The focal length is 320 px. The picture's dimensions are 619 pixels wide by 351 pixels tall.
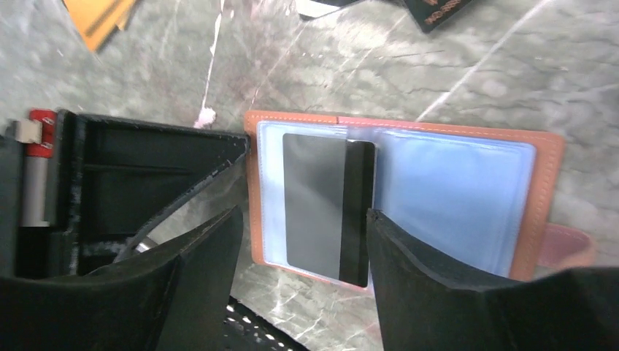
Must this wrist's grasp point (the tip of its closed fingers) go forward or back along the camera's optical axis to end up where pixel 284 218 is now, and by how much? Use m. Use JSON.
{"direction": "forward", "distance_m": 0.047}

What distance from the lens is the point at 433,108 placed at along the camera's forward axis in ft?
0.500

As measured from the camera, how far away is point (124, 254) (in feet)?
0.498

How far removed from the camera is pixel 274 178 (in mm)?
191

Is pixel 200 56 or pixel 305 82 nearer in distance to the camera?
pixel 305 82

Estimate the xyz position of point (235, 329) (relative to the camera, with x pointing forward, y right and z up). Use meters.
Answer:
(0.257, -0.065, -0.126)

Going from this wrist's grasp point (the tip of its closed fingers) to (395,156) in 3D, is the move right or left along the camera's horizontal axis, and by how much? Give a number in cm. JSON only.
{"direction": "right", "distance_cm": 4.7}

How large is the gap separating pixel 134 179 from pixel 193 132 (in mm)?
37

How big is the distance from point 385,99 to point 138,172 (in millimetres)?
131

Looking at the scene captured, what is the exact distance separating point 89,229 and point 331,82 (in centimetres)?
14.0

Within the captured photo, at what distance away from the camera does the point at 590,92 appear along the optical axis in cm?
12.7

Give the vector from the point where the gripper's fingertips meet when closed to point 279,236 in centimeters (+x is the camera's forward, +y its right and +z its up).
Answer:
(5.2, -1.7, -2.1)

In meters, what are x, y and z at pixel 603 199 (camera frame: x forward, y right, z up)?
(0.134, 0.124, -0.011)

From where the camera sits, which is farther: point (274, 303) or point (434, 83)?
point (274, 303)

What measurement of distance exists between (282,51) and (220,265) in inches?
4.68

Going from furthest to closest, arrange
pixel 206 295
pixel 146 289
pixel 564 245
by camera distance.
pixel 564 245
pixel 206 295
pixel 146 289

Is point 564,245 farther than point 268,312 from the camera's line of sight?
No

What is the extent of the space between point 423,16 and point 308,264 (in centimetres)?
14.7

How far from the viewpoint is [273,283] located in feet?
0.743

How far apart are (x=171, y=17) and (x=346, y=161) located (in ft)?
0.482

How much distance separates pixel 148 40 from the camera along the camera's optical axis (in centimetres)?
21.3

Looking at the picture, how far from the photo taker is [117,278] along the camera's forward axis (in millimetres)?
64

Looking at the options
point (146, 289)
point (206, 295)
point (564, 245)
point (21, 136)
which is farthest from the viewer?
point (564, 245)

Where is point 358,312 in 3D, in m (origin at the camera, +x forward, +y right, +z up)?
(0.203, 0.028, -0.089)

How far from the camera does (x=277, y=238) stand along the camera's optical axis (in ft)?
0.665

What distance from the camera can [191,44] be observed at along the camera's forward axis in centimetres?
20.0

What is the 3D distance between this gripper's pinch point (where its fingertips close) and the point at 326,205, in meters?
0.032
